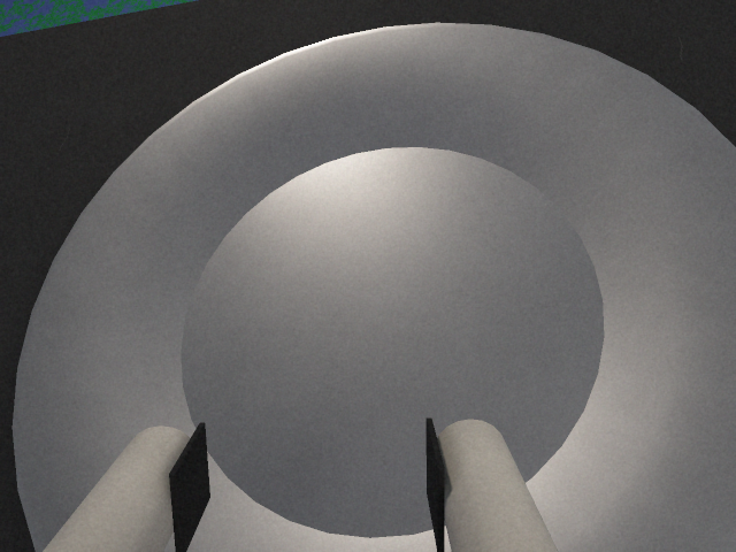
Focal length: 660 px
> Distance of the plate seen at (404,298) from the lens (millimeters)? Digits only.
239
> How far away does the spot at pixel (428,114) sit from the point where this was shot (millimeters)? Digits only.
275
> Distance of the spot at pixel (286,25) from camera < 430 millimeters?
Yes.
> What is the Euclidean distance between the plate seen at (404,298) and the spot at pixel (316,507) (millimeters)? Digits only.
78
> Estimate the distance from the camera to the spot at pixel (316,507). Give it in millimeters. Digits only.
208
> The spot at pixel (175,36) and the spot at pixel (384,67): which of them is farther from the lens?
spot at pixel (175,36)
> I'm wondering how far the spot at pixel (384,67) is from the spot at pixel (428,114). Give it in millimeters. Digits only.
31
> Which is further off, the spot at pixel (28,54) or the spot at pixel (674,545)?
spot at pixel (28,54)
